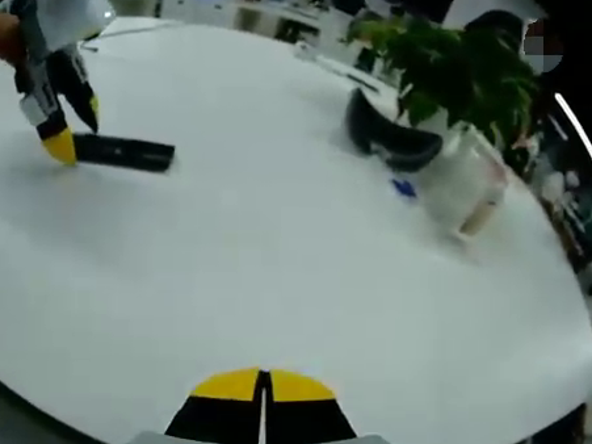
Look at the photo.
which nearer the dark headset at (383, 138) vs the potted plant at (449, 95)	the potted plant
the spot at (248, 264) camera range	23 cm
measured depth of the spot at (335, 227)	30 cm
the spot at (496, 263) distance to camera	40 cm
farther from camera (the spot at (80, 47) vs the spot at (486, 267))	the spot at (80, 47)
